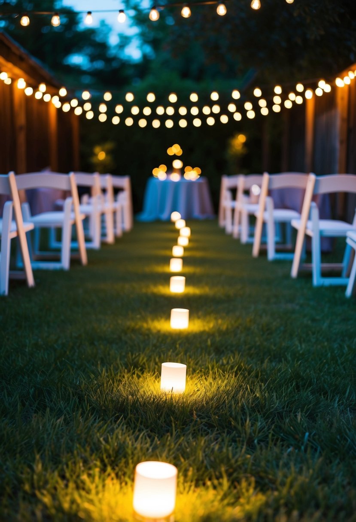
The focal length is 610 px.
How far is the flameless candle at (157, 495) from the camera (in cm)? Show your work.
Edge pixels: (156, 461), (156, 521)
Real size ≈ 11.0 cm
Size in the image = 521 - 461 = 60 px
Depth = focal length · real size / size in the image = 610 · 11.0 / 60 = 111.8 cm
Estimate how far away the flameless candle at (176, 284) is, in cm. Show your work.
Edge pixels: (177, 275), (177, 293)
Real size ≈ 10.3 cm
Size in the image = 293 - 275 = 18 px
Depth = focal length · real size / size in the image = 610 · 10.3 / 18 = 349.1 cm
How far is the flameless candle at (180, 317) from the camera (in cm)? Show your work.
Edge pixels: (179, 308), (179, 329)
Real size ≈ 9.4 cm
Size in the image = 329 - 308 = 21 px
Depth = focal length · real size / size in the image = 610 · 9.4 / 21 = 273.0 cm
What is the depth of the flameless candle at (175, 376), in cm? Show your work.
Edge pixels: (173, 362), (173, 393)
Real size ≈ 8.9 cm
Size in the image = 393 - 362 = 31 px
Depth = focal length · real size / size in the image = 610 · 8.9 / 31 = 175.1 cm
